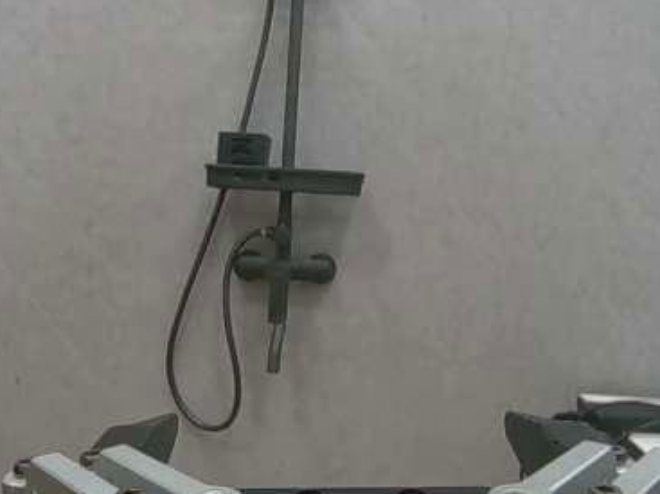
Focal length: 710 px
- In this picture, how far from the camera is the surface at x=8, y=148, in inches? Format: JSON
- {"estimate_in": 53.7}
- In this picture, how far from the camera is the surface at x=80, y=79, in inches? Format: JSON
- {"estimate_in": 53.2}
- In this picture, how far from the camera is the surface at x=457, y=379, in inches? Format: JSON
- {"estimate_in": 53.9}
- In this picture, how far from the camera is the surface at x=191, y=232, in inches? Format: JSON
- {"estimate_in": 53.6}
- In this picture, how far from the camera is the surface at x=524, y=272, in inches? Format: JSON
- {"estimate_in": 53.2}
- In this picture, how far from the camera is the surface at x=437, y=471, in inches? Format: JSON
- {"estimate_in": 54.4}
